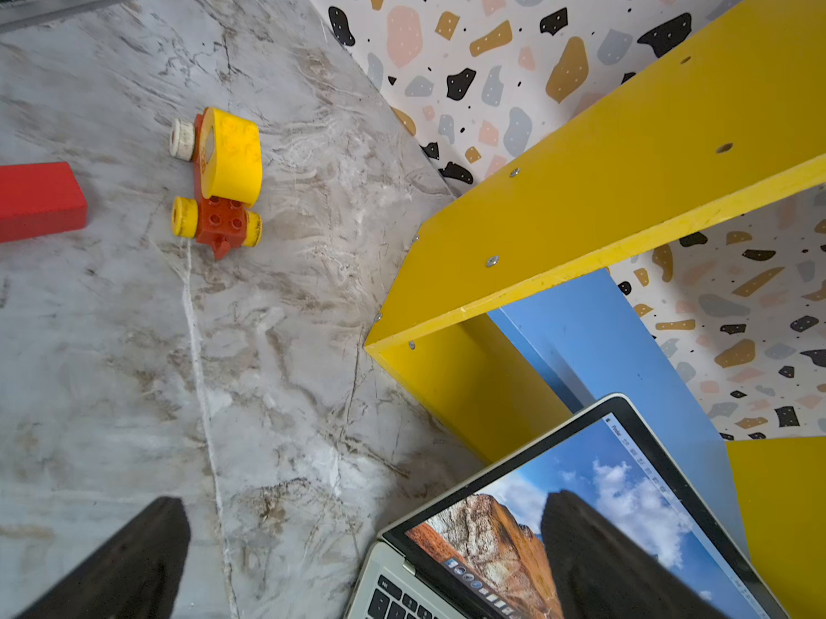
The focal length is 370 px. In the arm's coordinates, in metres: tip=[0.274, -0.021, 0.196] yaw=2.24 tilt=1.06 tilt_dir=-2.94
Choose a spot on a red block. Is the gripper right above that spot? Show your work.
Red block: pixel (8, 203)
Where the gripper would land: (178, 494)
Gap right in the picture ~ -0.118 m
Gap up in the picture ~ 0.135 m
Picture right, in the arm's axes = (cos(yaw), sin(yaw)) = (cos(2.24), sin(2.24)) = (-0.620, 0.784)
Picture up, in the arm's axes = (-sin(yaw), cos(yaw)) = (-0.784, -0.620)
Move = gap right * picture right + gap up * picture up = -0.118 * (-0.620, 0.784) + 0.135 * (-0.784, -0.620) = (-0.033, -0.176) m
New position = tip + move = (0.274, -0.021) + (-0.033, -0.176) = (0.241, -0.197) m
Distance to move = sqrt((-0.033)**2 + (-0.176)**2) = 0.179 m
Lined up (within 0.02 m)? 0.179 >= 0.02, so no
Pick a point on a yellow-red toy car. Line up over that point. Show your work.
Yellow-red toy car: pixel (222, 178)
Where the gripper would land: (178, 494)
Gap right in the picture ~ -0.022 m, after correcting for the viewing angle (in raw pixels, the point is right of the landing spot)
Gap up in the picture ~ 0.180 m
Picture right, in the arm's axes = (cos(yaw), sin(yaw)) = (cos(2.24), sin(2.24)) = (-0.620, 0.784)
Picture up, in the arm's axes = (-sin(yaw), cos(yaw)) = (-0.784, -0.620)
Move = gap right * picture right + gap up * picture up = -0.022 * (-0.620, 0.784) + 0.180 * (-0.784, -0.620) = (-0.127, -0.129) m
New position = tip + move = (0.274, -0.021) + (-0.127, -0.129) = (0.147, -0.150) m
Distance to move = sqrt((-0.127)**2 + (-0.129)**2) = 0.181 m
Lined up already (within 0.02 m)? 0.181 >= 0.02, so no
